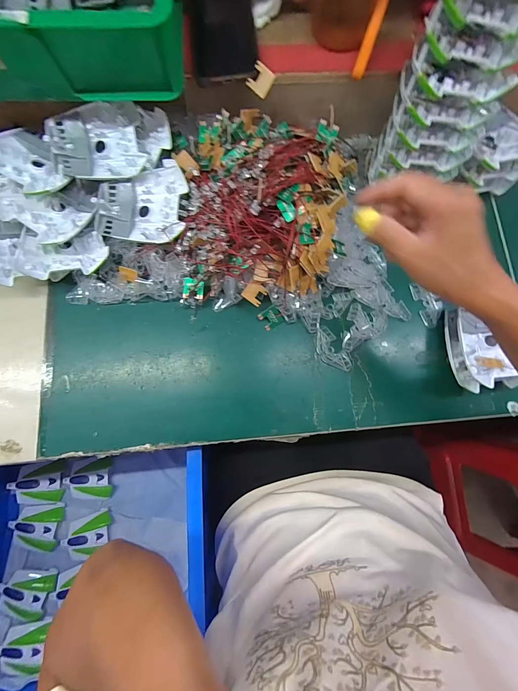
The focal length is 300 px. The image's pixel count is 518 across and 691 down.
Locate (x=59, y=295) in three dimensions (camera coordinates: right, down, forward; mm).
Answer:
(-260, -65, 388)

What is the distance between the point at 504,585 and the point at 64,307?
55.87 inches

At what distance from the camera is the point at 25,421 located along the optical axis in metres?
0.35

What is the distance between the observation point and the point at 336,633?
0.805 feet

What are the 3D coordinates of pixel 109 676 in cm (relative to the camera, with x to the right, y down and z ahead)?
(-7.5, 16.8, 15.1)

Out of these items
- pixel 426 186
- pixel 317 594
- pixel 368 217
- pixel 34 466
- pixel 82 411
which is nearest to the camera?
pixel 426 186

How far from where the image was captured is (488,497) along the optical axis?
1083mm

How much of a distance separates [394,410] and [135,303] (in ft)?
1.19

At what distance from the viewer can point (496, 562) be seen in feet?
2.53

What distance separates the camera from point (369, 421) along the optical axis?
0.38m

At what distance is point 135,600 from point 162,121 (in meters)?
0.47

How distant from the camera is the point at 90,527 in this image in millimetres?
666

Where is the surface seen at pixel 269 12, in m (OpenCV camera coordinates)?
(0.012, -0.410, 0.367)

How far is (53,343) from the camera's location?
1.238ft

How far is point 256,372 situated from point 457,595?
271 mm

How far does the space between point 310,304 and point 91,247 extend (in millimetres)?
288

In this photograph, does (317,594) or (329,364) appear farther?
(329,364)

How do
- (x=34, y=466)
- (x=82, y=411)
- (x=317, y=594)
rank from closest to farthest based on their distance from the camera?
(x=317, y=594), (x=82, y=411), (x=34, y=466)

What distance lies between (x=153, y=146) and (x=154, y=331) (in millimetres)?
237

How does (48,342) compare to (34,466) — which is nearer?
(48,342)

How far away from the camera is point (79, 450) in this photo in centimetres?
35.6

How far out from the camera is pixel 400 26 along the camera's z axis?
15.03 inches

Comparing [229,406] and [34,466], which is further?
[34,466]
